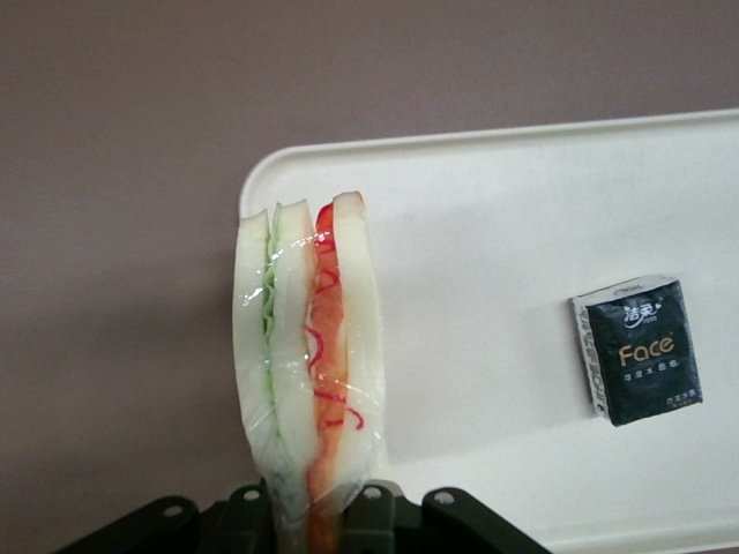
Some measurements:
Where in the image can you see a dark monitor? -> not visible
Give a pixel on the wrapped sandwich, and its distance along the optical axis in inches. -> (310, 346), 4.5 inches
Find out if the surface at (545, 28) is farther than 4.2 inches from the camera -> yes
